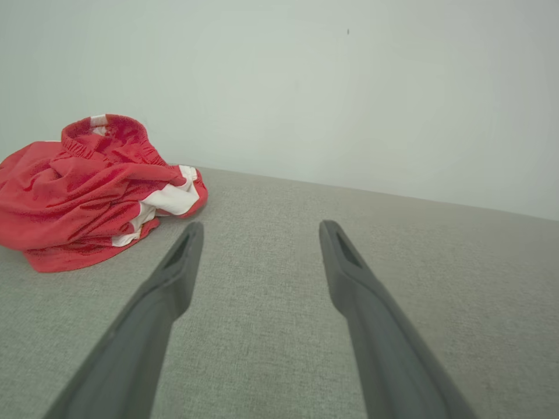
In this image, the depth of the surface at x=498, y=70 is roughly 56.8 cm.
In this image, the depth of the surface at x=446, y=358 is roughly 22.1 cm.
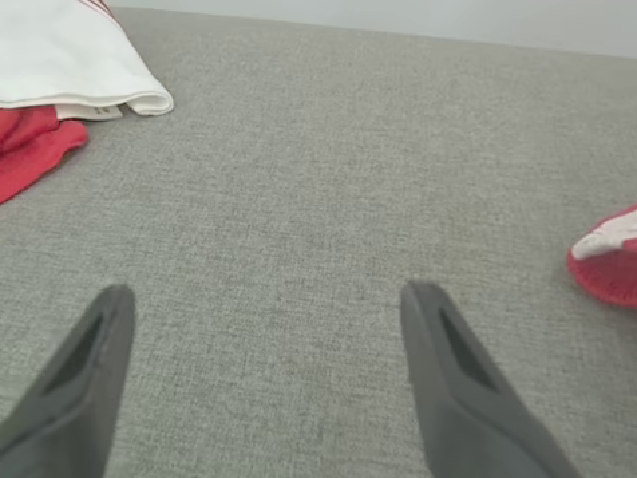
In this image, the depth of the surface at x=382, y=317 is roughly 21.9 cm.
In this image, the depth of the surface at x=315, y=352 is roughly 20.7 cm.
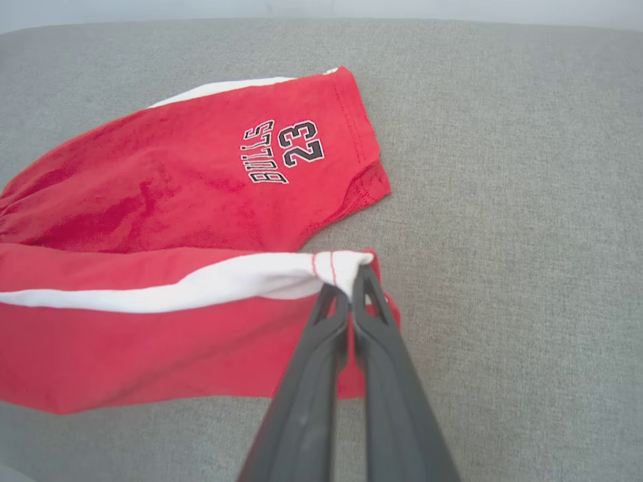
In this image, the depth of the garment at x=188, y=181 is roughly 28.6 cm.
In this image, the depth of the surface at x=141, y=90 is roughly 37.2 cm.
